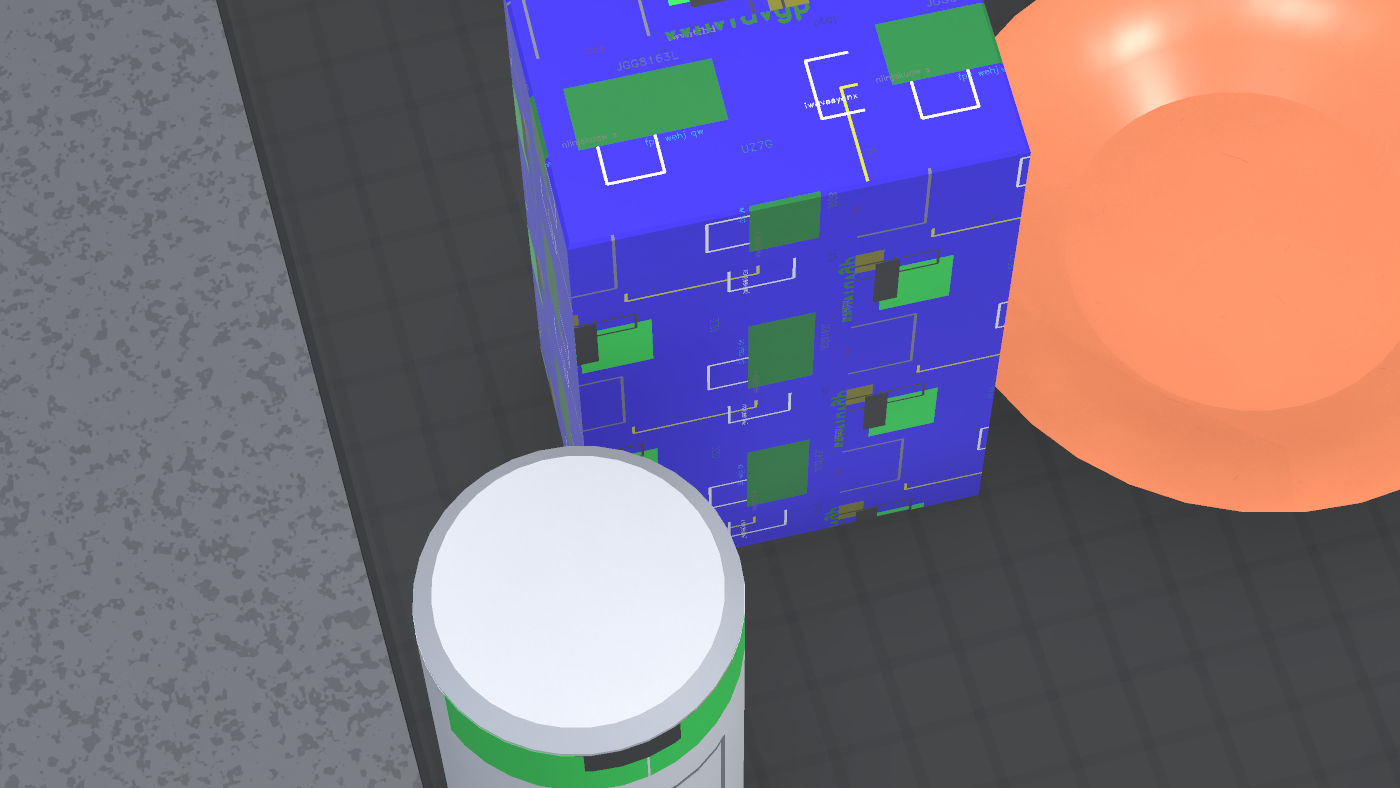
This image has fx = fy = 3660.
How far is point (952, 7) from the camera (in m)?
0.724
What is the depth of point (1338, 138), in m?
0.897
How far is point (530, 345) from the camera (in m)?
0.880
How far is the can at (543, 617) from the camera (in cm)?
71.9
